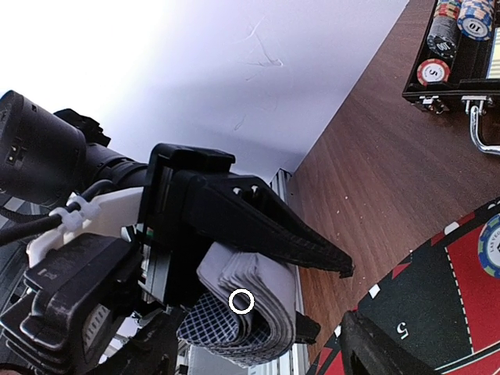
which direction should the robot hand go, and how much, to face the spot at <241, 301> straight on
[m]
0.006 m to the left, 0.014 m up
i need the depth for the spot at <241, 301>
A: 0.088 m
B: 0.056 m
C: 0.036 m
A: 0.088 m
